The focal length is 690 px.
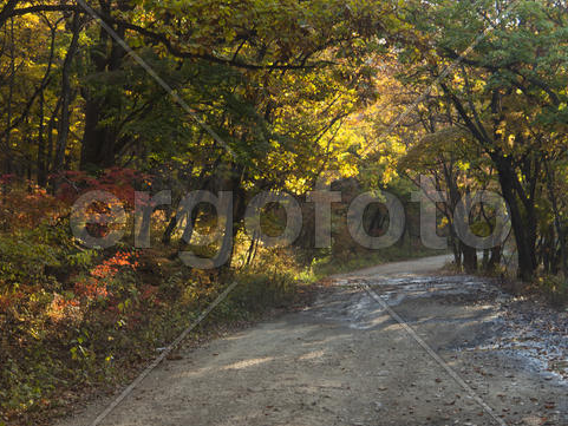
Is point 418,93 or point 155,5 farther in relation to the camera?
point 418,93

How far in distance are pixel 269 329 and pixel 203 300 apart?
286 centimetres

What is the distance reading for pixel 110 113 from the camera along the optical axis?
1700 cm

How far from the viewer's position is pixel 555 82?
21.6 metres

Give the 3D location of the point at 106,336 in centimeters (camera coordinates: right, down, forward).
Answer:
(-342, 239, 1341)

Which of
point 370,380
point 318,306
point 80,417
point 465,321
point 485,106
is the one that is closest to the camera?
point 80,417

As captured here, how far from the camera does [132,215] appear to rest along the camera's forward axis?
19996 millimetres

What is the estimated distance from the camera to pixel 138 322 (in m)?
15.2

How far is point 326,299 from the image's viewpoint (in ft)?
77.3

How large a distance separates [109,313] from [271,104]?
9.77 meters

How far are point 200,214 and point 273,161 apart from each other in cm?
734

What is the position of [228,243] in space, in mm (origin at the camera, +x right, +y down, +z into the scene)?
(-1889, 1051, 23658)

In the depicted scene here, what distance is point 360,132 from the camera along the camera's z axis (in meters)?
33.6

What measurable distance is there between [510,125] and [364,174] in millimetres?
10254

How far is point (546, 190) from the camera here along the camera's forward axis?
3395cm

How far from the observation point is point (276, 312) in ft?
68.0

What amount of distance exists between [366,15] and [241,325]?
10851mm

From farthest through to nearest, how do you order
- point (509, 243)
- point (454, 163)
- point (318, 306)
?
point (509, 243) → point (454, 163) → point (318, 306)

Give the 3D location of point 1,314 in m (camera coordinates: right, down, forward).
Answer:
(-5.12, 1.84, 12.65)

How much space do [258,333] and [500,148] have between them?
1353 centimetres

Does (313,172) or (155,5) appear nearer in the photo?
(155,5)

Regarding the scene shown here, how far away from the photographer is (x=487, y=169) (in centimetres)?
3364

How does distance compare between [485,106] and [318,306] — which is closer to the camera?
[318,306]
